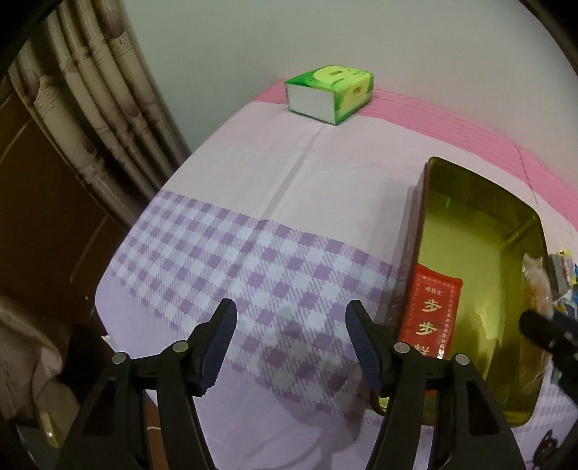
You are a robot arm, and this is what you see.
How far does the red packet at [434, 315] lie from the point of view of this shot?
Around 14.6 cm.
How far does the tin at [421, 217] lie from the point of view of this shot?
Around 15.5 cm.
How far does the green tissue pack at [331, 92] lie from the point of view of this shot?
Around 25.4 cm.
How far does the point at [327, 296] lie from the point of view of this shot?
Around 17.7 cm.
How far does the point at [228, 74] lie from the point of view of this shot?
Around 46.7 cm.
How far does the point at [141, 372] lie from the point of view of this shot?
Around 5.9 cm.
